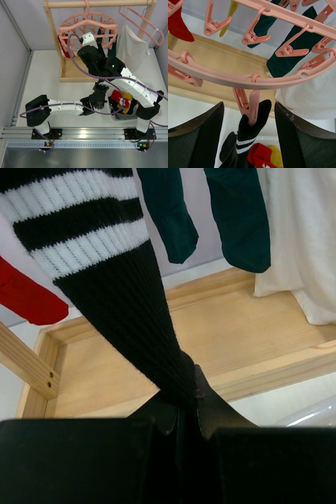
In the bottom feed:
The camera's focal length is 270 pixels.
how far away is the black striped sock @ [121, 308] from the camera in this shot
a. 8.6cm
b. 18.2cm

a

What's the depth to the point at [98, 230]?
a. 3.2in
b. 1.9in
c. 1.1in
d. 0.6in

a

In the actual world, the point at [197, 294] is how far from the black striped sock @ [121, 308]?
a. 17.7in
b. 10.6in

a

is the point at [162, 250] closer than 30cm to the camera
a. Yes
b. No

b

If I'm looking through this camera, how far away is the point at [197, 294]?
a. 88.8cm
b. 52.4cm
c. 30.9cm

b

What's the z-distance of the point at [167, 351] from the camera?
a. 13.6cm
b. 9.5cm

b

